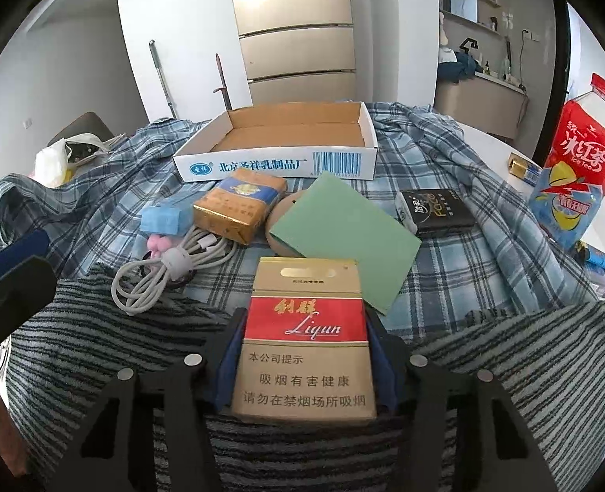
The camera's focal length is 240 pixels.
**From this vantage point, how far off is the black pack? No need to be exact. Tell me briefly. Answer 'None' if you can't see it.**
The camera is separated from the black pack by 18 centimetres.

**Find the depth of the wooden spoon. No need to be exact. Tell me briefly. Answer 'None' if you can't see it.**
None

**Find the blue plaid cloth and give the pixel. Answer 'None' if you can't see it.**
[480, 264]

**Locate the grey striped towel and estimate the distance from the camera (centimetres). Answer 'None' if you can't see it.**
[107, 343], 11 centimetres

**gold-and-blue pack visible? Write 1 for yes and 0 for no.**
1

